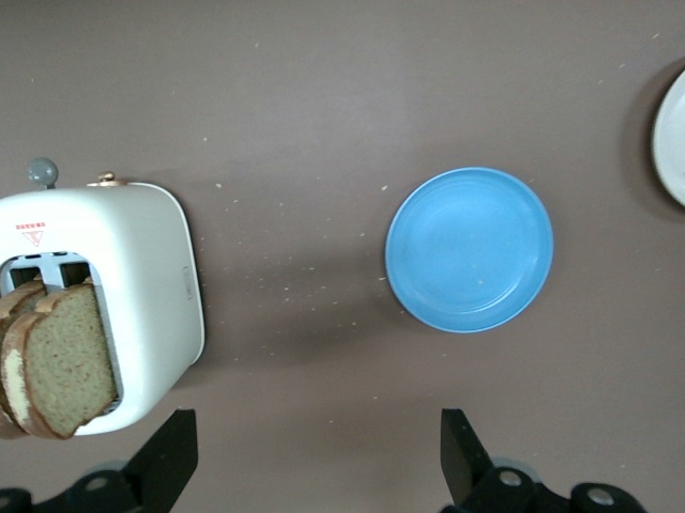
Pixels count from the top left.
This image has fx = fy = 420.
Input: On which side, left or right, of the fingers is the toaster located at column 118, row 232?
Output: left
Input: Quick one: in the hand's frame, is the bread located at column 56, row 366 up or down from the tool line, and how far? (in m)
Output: down by 0.030 metres
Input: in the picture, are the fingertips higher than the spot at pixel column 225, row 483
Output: yes
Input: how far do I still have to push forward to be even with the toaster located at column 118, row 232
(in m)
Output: 0.187 metres
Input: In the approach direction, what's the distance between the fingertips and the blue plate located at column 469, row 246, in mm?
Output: 348 millimetres
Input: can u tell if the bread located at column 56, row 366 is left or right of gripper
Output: left
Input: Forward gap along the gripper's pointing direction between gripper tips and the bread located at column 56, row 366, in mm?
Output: 143 millimetres
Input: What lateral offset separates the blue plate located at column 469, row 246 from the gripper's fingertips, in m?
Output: right by 0.160 metres
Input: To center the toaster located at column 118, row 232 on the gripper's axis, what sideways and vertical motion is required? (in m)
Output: left by 0.180 metres, up by 0.070 metres
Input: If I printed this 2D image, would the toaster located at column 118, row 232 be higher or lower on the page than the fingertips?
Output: higher
